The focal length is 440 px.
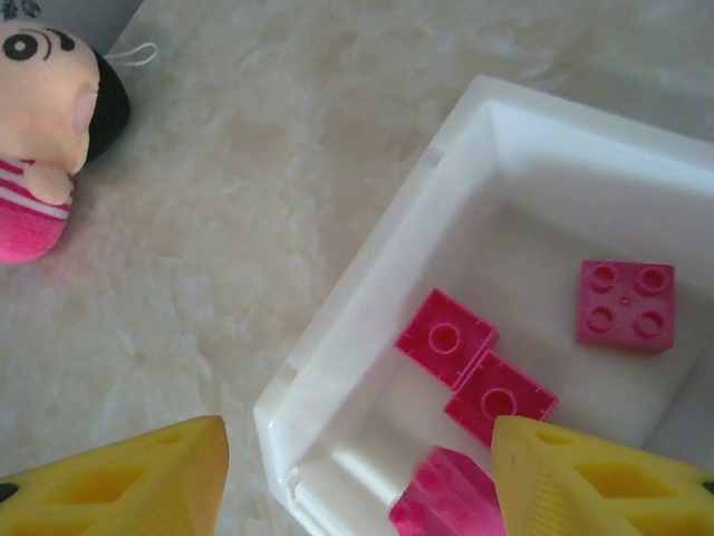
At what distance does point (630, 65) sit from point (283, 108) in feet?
0.66

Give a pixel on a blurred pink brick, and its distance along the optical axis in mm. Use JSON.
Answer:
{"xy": [444, 497], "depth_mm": 143}

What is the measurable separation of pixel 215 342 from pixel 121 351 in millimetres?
77

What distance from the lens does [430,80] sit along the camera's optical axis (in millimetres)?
256

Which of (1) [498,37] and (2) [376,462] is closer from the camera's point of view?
(2) [376,462]

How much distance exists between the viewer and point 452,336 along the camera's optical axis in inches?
7.30

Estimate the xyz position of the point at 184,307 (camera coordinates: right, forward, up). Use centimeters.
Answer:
(-10.9, 27.7, -2.2)

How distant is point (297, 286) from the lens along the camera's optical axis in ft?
0.82

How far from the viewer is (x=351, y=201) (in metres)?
0.25

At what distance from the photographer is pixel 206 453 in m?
0.08

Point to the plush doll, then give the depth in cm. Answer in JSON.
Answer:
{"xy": [45, 123], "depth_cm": 29.1}

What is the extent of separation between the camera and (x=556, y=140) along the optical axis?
146 mm

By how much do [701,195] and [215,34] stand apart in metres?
0.35

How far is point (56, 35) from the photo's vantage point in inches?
11.57

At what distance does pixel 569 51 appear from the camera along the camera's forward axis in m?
0.23

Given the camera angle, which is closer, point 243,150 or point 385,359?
point 385,359

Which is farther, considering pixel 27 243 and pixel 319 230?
pixel 27 243

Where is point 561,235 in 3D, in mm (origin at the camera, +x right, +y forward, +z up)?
(93, 199, 17)

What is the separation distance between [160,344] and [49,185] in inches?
5.44
